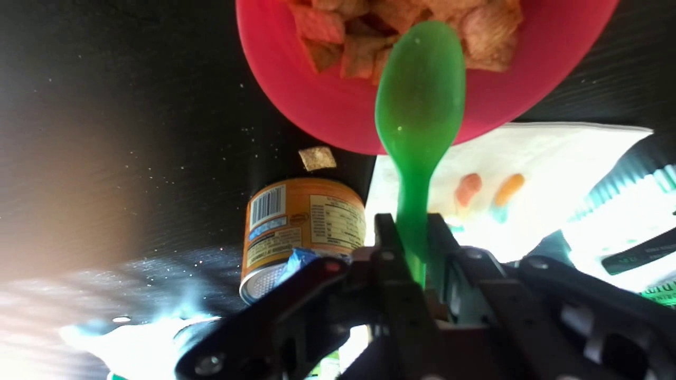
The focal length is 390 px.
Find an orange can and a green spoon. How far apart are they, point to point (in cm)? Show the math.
Orange can: at (307, 216), depth ≈ 23.3 cm
Green spoon: at (420, 100), depth ≈ 13.6 cm
Offset in the image plane ≈ 6.7 cm
Depth offset = 23.3 − 13.6 = 9.7 cm
Straight-line distance = √(offset in the image plane² + depth offset²) = √(6.7² + 9.7²) = 11.8 cm
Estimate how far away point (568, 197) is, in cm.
28.9
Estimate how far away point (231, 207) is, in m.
0.276
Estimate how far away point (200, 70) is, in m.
0.187
